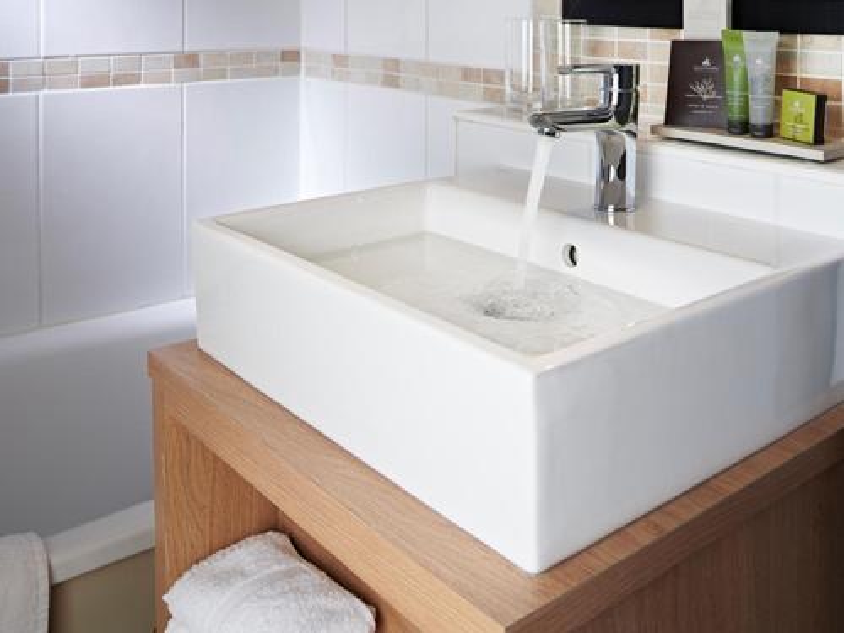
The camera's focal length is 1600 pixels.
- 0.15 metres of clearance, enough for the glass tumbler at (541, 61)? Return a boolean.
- True
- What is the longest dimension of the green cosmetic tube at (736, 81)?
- Roughly 0.11 metres
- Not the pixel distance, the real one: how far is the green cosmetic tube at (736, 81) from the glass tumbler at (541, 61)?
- Roughly 0.25 metres
